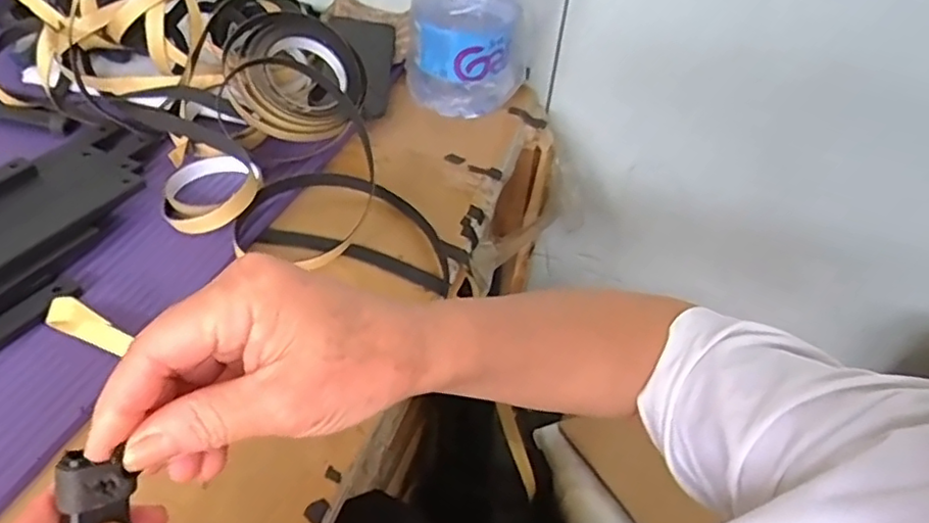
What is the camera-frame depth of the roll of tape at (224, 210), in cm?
53.9
